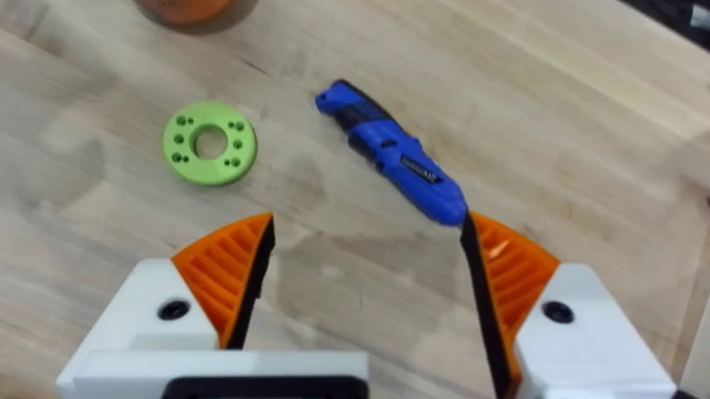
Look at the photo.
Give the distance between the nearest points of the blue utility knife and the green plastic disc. 7 cm
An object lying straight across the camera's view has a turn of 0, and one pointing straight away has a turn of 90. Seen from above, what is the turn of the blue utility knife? 44°
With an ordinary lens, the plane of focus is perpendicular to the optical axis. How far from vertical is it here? 80°
